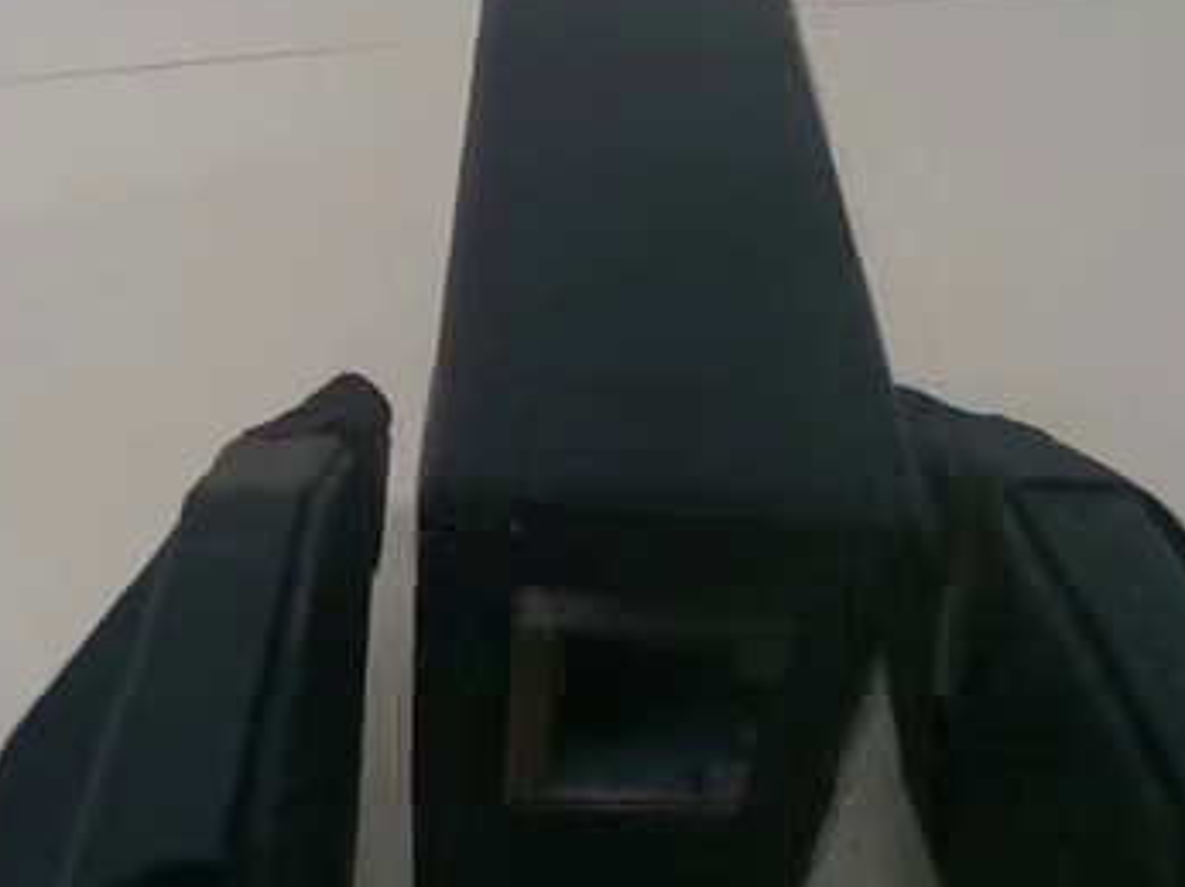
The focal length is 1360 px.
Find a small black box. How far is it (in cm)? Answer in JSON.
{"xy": [649, 344], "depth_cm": 7.5}
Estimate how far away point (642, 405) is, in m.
0.071
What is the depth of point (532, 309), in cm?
7.7
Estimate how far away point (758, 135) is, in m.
0.095
